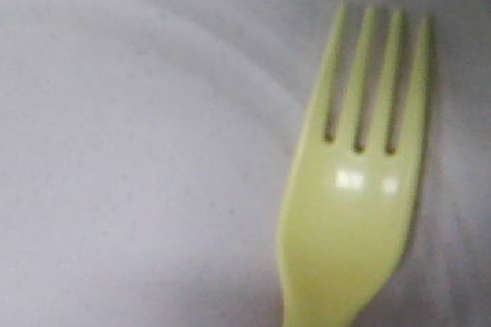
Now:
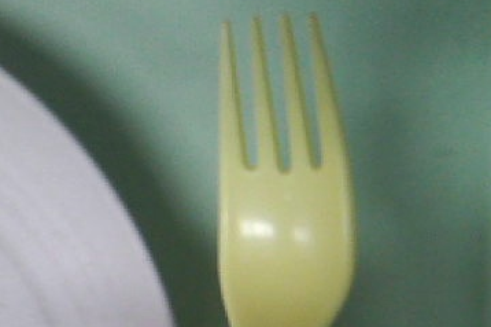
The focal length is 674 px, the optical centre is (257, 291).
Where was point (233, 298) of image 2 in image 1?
moved
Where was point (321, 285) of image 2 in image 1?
moved
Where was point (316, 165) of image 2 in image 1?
moved
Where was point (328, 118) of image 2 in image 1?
moved
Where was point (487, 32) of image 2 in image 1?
out of view
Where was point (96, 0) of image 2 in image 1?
out of view
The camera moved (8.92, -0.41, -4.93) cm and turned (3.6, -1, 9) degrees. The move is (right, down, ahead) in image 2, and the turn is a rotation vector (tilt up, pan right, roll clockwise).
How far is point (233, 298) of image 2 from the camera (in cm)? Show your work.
Match in image 1: it moved, so can't triangulate
Depth ≈ 11.5 cm
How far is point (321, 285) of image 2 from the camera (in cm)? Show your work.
Match in image 1: it moved, so can't triangulate
Depth ≈ 11.3 cm
